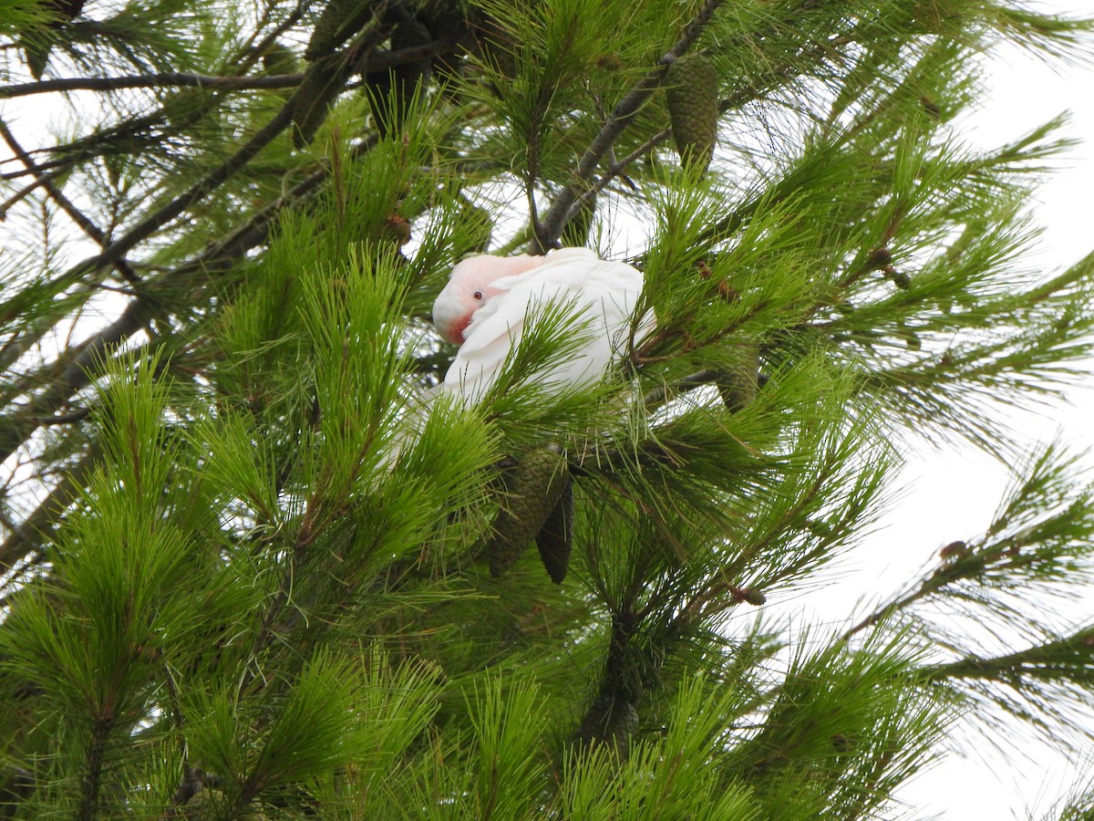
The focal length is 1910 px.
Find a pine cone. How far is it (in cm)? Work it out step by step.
Pixel: (527, 508)
Edges: (500, 575), (548, 448)
Size in pixels = sqrt((548 - 500)^2 + (575 - 448)^2) = 136 px
Actual size ≈ 9.5 cm
Depth = focal length * actual size / size in pixels = 1910 * 9.5 / 136 = 133.4 cm
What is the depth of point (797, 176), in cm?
162.7
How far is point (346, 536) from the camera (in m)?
1.249
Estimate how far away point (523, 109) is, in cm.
151.3
